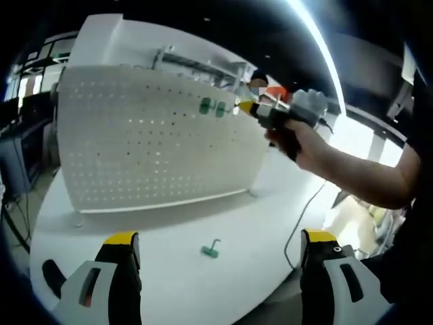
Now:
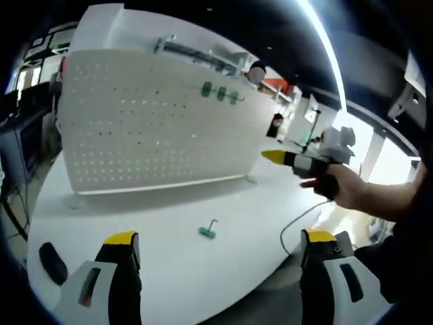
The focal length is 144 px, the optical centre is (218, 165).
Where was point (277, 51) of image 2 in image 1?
[275, 59]
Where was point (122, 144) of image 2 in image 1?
[121, 164]
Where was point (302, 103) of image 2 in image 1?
hidden
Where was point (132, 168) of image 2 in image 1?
[133, 187]
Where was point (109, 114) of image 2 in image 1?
[107, 134]
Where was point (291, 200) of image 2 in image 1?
[294, 211]
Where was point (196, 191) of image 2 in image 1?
[198, 208]
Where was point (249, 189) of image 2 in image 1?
[251, 204]
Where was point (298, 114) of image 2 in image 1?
hidden
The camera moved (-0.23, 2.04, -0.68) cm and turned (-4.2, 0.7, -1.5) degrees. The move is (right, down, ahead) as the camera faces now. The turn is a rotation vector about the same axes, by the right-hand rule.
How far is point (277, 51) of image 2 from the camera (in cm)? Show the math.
Match in image 1: (275, 59)
Lens distortion: too large to triangulate
Depth by eye ~ 230.7 cm
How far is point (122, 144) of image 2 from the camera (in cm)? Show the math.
Match in image 1: (121, 164)
Lens distortion: too large to triangulate
Depth by eye ~ 28.9 cm
